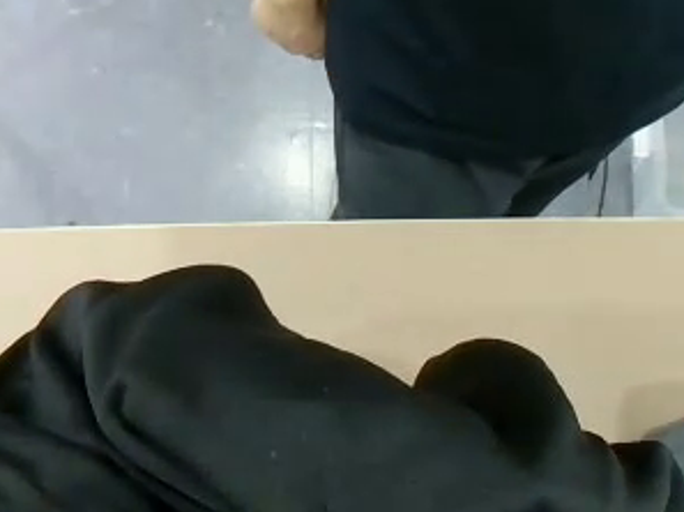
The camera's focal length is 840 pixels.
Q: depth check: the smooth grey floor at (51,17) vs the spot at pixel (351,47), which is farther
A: the smooth grey floor at (51,17)
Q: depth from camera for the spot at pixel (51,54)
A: 156.4 centimeters
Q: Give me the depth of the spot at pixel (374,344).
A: 56.1 centimeters
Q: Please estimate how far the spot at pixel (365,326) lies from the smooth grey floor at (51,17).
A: 130.7 centimeters
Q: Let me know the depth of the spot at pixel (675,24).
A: 51.3 centimeters
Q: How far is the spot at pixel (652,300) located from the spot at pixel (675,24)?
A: 20.2 centimeters
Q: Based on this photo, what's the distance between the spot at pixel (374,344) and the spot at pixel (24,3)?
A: 137.1 centimeters
